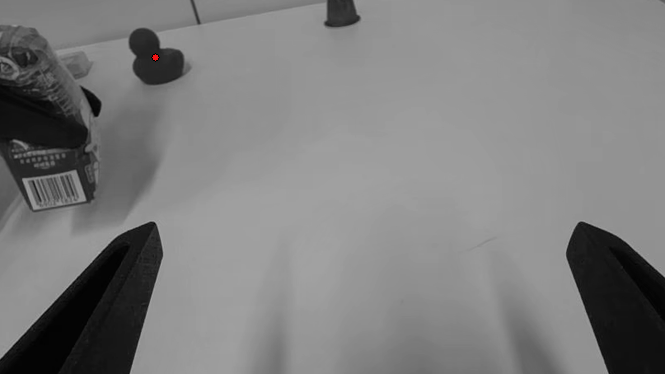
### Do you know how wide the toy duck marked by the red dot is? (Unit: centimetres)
Roughly 4.2 centimeters.

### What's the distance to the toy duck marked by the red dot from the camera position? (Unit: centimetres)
47.1 centimeters from the camera.

